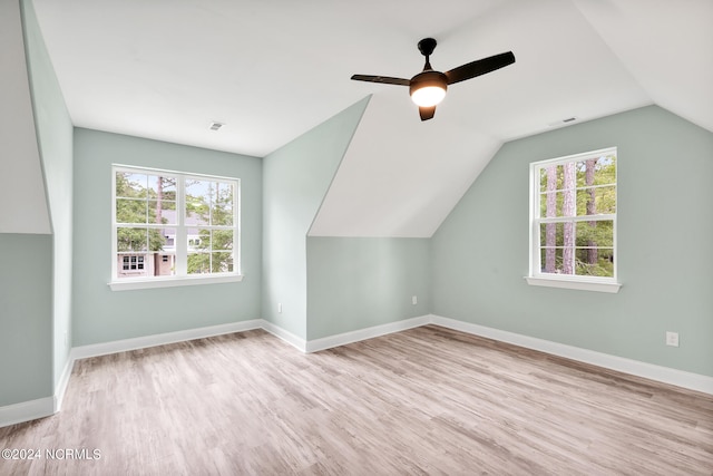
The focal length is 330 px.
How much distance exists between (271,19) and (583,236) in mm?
3754

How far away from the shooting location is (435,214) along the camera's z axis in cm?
486

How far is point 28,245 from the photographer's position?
8.14 feet

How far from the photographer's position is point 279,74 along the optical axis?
256 centimetres

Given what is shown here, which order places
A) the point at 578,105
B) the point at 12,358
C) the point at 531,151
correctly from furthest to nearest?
the point at 531,151
the point at 578,105
the point at 12,358

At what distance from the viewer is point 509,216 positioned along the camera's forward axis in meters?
4.28

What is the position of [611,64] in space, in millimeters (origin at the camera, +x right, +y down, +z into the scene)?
(1844, -1259, 2422)

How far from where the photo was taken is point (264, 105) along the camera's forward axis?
313 centimetres

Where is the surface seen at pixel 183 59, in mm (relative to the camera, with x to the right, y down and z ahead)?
(-1216, -1252, 2348)

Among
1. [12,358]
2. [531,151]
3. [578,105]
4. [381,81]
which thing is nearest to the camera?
[381,81]

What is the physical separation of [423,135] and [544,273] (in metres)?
2.24

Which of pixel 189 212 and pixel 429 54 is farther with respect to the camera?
pixel 189 212

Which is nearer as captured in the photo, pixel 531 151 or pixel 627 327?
pixel 627 327

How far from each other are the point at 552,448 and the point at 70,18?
12.8ft

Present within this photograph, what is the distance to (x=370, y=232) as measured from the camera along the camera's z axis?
450 cm

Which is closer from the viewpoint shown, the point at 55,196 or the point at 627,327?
the point at 55,196

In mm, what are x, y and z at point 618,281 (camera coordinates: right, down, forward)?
(2653, 439, 3381)

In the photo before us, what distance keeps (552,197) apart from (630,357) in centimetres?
184

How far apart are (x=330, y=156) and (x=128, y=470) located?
2.90 m

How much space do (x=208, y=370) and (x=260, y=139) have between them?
2.69 metres

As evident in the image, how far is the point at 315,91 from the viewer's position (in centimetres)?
288

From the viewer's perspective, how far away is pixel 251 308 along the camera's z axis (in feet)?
16.1

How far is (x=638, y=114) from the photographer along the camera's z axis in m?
3.24
